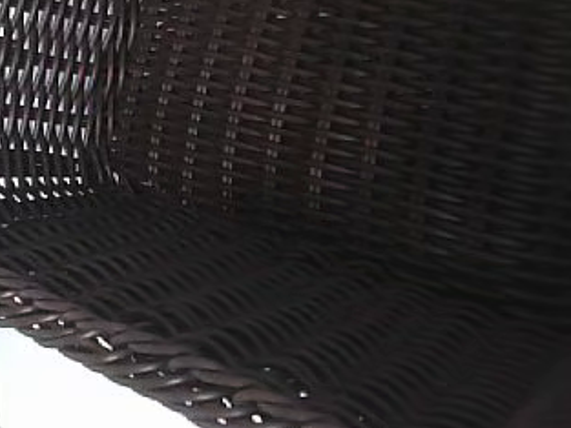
> Quick one: depth of point (243, 4)? I need it in cm.
36.3
> What's the distance from my viewpoint to point (460, 372)? I need it in cm.
23.2
> How far does point (471, 170) lie from the point of view of this shot? I need it in cm.
29.9
> Work out how far point (172, 283) is from point (22, 61). I need it in cm.
14.2
> Point (172, 283) or point (22, 61), which one's closer?
point (172, 283)
